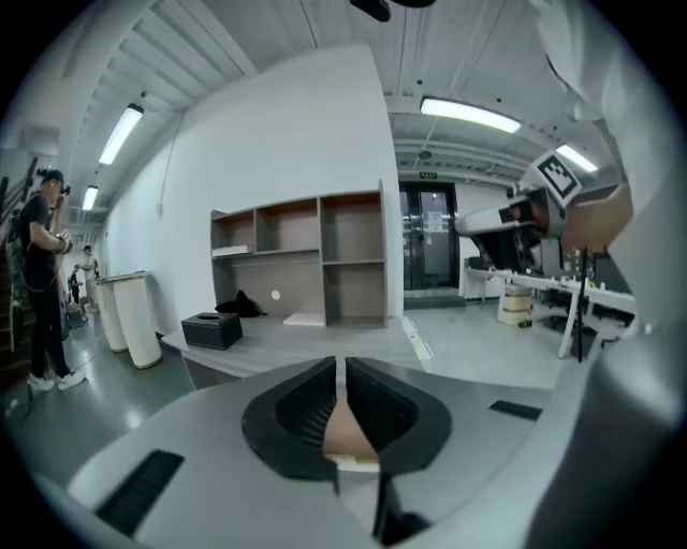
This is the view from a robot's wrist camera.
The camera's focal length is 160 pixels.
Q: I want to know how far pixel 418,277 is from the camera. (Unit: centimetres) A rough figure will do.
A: Approximately 316 centimetres.
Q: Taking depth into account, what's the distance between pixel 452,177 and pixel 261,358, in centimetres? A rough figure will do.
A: Close to 385 centimetres.
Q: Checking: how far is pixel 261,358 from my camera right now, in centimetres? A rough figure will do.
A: The camera is 44 centimetres from pixel 261,358.
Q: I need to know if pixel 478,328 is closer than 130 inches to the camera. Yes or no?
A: yes
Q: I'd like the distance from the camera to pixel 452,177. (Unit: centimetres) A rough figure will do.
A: Somewhere near 253 centimetres.
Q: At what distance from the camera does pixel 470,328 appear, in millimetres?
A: Depth: 1632 millimetres.
